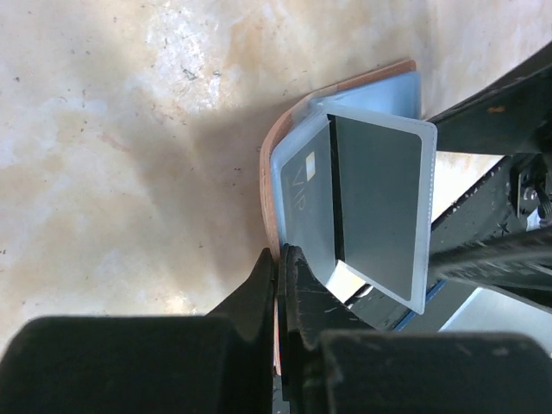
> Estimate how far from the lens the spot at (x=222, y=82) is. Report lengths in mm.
155 millimeters.
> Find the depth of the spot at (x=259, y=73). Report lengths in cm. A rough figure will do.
Estimated at 16 centimeters.
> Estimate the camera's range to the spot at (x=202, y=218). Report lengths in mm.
171 millimeters, roughly.
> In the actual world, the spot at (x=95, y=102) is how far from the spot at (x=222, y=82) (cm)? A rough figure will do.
Roughly 5 centimeters.
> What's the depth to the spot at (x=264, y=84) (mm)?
I'd estimate 166 millimeters.
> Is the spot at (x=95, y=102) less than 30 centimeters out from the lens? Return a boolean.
true
